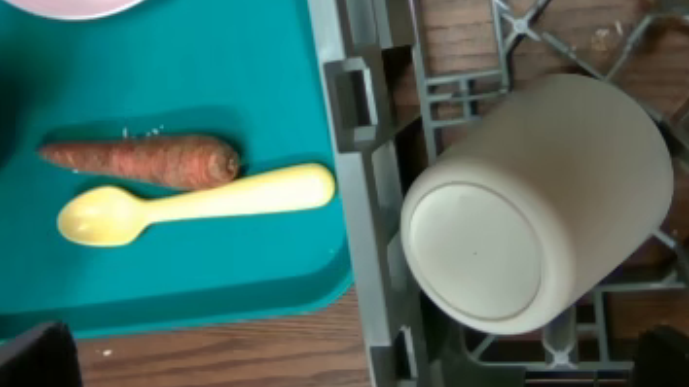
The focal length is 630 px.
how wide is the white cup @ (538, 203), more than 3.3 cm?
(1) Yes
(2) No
(1) Yes
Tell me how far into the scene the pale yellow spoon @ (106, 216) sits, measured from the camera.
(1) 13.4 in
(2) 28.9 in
(1) 13.4 in
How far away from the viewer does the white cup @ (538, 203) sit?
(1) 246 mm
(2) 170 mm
(2) 170 mm
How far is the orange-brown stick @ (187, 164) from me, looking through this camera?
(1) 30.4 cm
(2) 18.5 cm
(1) 30.4 cm
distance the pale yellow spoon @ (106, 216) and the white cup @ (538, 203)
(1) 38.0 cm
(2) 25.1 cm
(2) 25.1 cm
